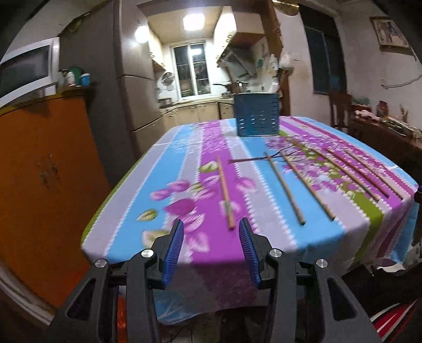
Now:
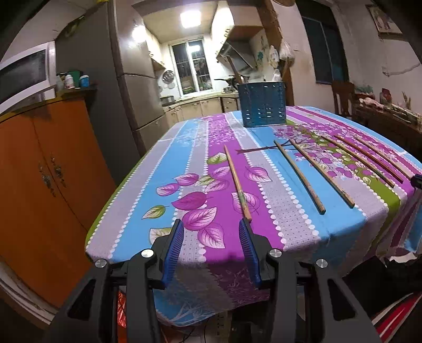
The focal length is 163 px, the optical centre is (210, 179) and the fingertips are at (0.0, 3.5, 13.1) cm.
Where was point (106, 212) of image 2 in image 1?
[102, 212]
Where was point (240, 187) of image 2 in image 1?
[227, 196]
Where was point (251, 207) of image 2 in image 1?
[236, 216]
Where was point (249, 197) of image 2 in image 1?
[235, 206]
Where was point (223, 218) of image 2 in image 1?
[210, 224]
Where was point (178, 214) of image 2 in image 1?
[169, 218]
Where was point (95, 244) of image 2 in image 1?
[91, 243]
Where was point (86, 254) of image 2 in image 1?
[84, 253]
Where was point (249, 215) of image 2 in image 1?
[233, 223]
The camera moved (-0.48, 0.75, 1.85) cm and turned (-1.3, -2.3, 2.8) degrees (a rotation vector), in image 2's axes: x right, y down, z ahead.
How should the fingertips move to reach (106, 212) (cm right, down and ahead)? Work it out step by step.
Match in image 1: (102, 212)
Lens distortion: too large to triangulate
Depth ≈ 23.9 cm
Right of the camera ≈ -18.2 cm
Down from the camera ≈ 5.6 cm
From the fingertips = (right, down, depth) - fingertips = (-18.2, 5.6, 23.9) - (0.0, 3.5, 13.1) = (-18.2, 2.1, 10.8) cm
Would the fingertips close on that exact spot? no
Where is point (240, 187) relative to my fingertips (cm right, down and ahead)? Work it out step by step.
Match in image 1: (227, 196)
Lens distortion: small
With the camera's turn undone = (227, 196) rotated by (1.3, 2.3, -2.8) degrees = (234, 191)
Parallax in x = 234 - 240 = -6 px, too small to triangulate
Depth ≈ 22.6 cm
Right of the camera = (x - centre x) · depth / focal length = (240 - 210) · 22.6 / 163 = 4.2 cm
Down from the camera = (y - centre y) · depth / focal length = (187 - 179) · 22.6 / 163 = 1.1 cm
From the fingertips = (right, down, depth) - fingertips = (4.2, 1.1, 22.6) - (0.0, 3.5, 13.1) = (4.2, -2.4, 9.5) cm
Would the fingertips close on that exact spot? no
